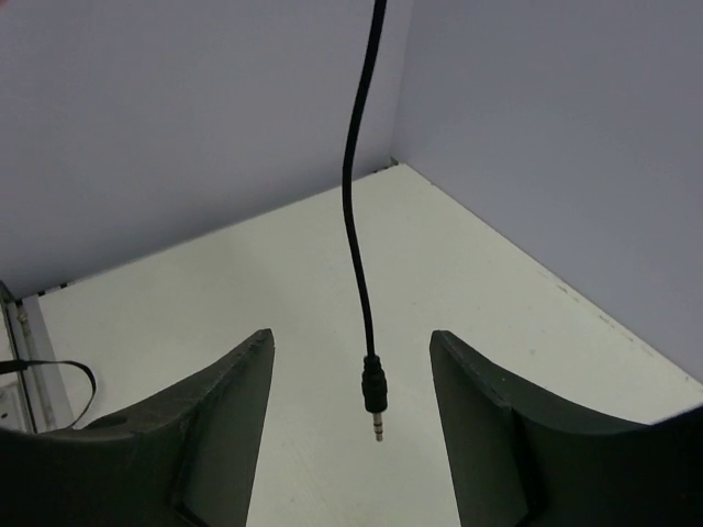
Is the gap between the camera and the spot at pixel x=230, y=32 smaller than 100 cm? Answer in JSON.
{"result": true}
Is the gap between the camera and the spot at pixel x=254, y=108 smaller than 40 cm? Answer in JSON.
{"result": false}
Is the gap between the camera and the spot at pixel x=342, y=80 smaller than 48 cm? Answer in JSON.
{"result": false}
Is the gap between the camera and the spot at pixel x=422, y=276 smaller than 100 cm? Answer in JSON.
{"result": true}
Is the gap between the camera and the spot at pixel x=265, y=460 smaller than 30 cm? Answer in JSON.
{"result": false}
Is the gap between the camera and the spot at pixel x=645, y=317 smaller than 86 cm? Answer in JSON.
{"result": true}
